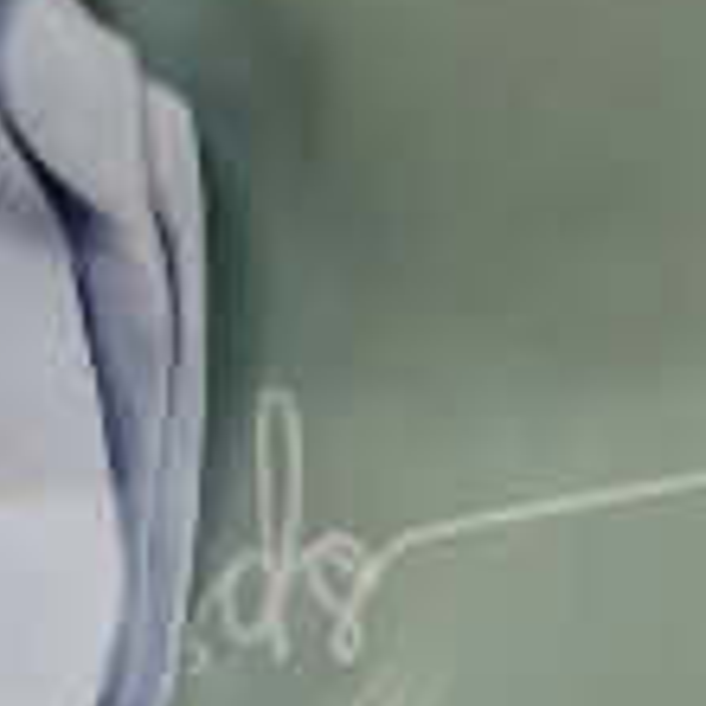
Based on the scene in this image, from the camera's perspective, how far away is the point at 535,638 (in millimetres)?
228

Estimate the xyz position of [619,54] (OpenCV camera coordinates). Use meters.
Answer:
(0.034, -0.038, 0.197)

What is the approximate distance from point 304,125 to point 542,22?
0.123ft

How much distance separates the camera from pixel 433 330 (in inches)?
8.63

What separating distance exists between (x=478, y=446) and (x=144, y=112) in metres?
0.071

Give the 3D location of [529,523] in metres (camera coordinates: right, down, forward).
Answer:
(0.027, 0.026, 0.222)

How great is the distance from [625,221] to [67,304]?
92mm

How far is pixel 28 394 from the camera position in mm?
249

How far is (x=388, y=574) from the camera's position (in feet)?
0.770

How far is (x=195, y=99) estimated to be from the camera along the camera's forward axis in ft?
0.730

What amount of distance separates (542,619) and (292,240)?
0.070 meters

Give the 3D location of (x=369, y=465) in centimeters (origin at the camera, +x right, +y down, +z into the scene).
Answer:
(0.3, 1.8, 23.0)

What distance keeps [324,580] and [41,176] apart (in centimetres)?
8.0

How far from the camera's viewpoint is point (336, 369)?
227 millimetres

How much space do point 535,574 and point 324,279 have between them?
2.18 inches

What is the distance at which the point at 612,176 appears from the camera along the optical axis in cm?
20.2

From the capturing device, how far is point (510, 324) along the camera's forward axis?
21.4cm

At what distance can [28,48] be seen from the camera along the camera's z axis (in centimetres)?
22.8
